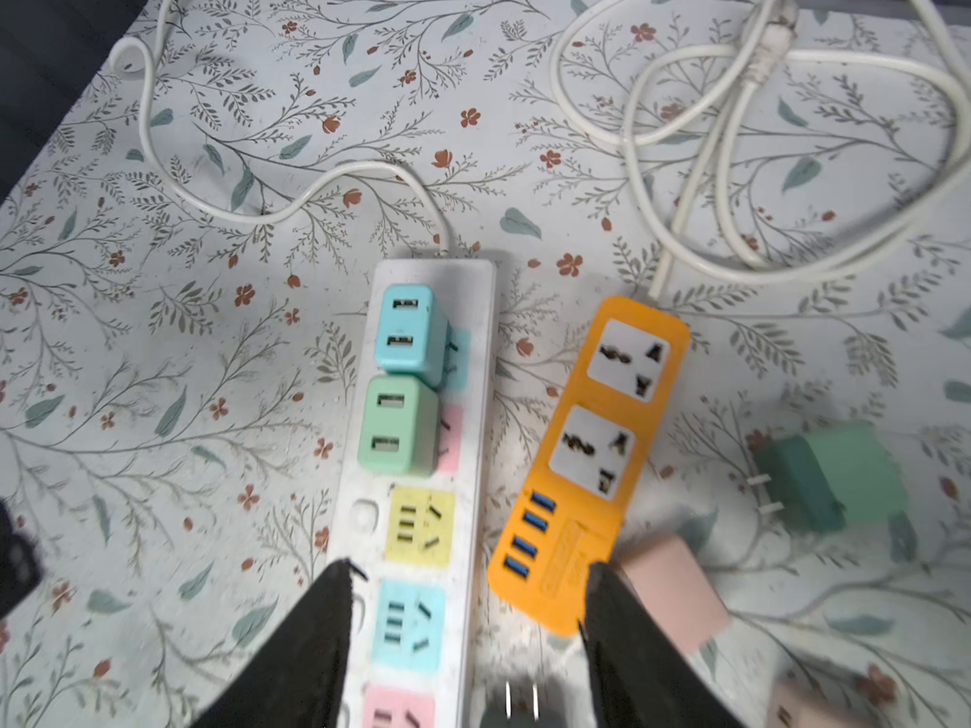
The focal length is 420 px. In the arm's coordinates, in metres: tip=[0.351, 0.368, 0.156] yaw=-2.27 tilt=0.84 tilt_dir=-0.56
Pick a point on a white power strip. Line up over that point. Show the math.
White power strip: at (406, 688)
Going straight down, the gripper lands at: (510, 553)
Offset right in the image ≈ -0.050 m
Offset up in the image ≈ -0.054 m
Image right, in the arm's axes = (cos(yaw), sin(yaw)) = (cos(-2.27), sin(-2.27)) = (-0.644, -0.765)
Image up, in the arm's axes = (-sin(yaw), cos(yaw)) = (0.765, -0.644)
Move = offset right × image right + offset up × image up = -0.050 × (-0.644, -0.765) + (-0.054) × (0.765, -0.644) = (-0.009, 0.073) m
Target = tip + move = (0.351, 0.368) + (-0.009, 0.073) = (0.342, 0.441) m
Length of the move = √((-0.009)² + 0.073²) = 0.074 m
Lined up before the move (within 0.02 m)? 0.074 ≥ 0.02, so no
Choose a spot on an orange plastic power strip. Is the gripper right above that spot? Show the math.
Orange plastic power strip: at (592, 455)
Going straight down, the gripper lands at: (510, 553)
Offset right in the image ≈ 0.042 m
Offset up in the image ≈ 0.043 m
Image right, in the arm's axes = (cos(yaw), sin(yaw)) = (cos(-2.27), sin(-2.27)) = (-0.644, -0.765)
Image up, in the arm's axes = (-sin(yaw), cos(yaw)) = (0.765, -0.644)
Move = offset right × image right + offset up × image up = 0.042 × (-0.644, -0.765) + 0.043 × (0.765, -0.644) = (0.006, -0.060) m
Target = tip + move = (0.351, 0.368) + (0.006, -0.060) = (0.357, 0.308) m
Length of the move = √(0.006² + (-0.060)²) = 0.060 m
Lined up (within 0.02 m)? 0.060 ≥ 0.02, so no
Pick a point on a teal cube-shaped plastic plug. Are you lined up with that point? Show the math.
Teal cube-shaped plastic plug: at (401, 409)
Going straight down, the gripper lands at: (510, 553)
Offset right in the image ≈ -0.044 m
Offset up in the image ≈ 0.057 m
Image right, in the arm's axes = (cos(yaw), sin(yaw)) = (cos(-2.27), sin(-2.27)) = (-0.644, -0.765)
Image up, in the arm's axes = (-sin(yaw), cos(yaw)) = (0.765, -0.644)
Move = offset right × image right + offset up × image up = -0.044 × (-0.644, -0.765) + 0.057 × (0.765, -0.644) = (0.072, -0.003) m
Target = tip + move = (0.351, 0.368) + (0.072, -0.003) = (0.423, 0.365) m
Length of the move = √(0.072² + (-0.003)²) = 0.072 m
Lined up (within 0.02 m)? 0.072 ≥ 0.02, so no
